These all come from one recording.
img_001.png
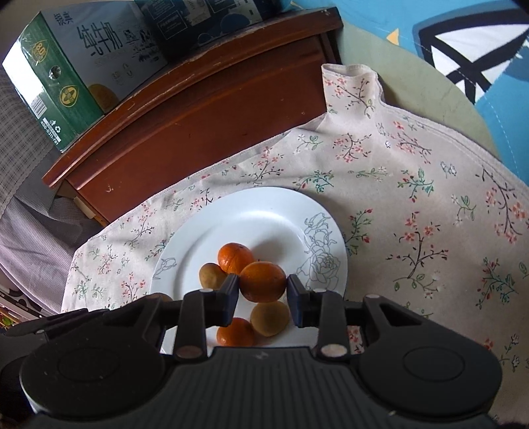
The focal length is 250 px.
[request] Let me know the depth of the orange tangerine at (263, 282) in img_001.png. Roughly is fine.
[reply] 5 inches.
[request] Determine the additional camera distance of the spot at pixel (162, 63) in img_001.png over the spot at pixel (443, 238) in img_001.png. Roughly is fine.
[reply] 10 inches.
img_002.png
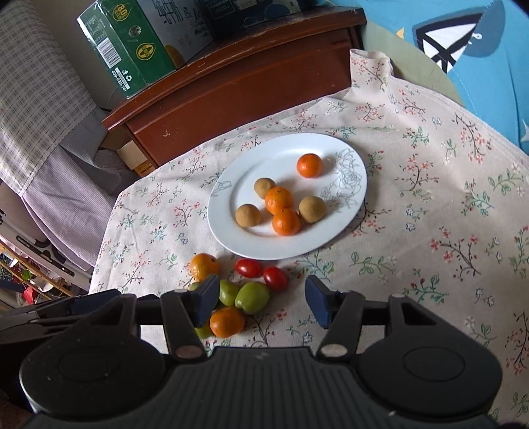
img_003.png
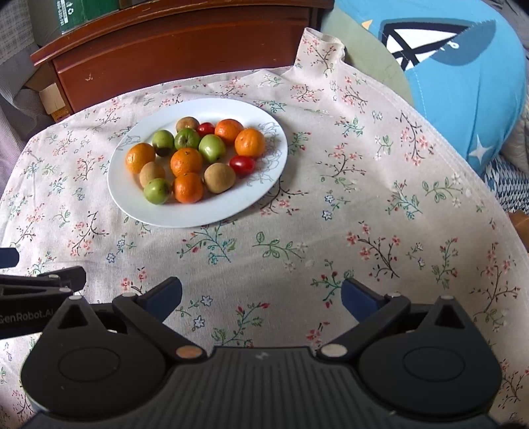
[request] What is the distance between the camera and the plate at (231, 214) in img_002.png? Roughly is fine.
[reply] 12 inches.
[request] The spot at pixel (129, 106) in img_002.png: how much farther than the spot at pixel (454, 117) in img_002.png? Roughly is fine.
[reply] 7 inches.
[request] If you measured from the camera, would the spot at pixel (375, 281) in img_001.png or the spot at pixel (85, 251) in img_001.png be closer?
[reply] The spot at pixel (375, 281) in img_001.png.
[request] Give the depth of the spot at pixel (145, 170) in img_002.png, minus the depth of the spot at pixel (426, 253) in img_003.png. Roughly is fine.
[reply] 17 inches.
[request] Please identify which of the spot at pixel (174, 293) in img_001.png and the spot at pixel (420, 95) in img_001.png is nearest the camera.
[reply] The spot at pixel (420, 95) in img_001.png.
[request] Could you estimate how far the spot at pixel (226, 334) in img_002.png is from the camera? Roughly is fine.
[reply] 8 inches.
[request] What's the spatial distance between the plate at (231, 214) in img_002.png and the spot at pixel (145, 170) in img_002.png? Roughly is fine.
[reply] 17 inches.
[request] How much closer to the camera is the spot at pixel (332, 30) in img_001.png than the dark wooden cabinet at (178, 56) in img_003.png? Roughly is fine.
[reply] 3 inches.
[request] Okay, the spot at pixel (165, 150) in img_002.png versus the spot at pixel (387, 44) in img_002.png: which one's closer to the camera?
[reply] The spot at pixel (387, 44) in img_002.png.
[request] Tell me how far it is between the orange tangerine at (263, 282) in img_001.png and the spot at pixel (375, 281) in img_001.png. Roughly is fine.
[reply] 4 inches.
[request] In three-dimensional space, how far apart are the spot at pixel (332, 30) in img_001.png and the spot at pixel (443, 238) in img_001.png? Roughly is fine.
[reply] 11 inches.
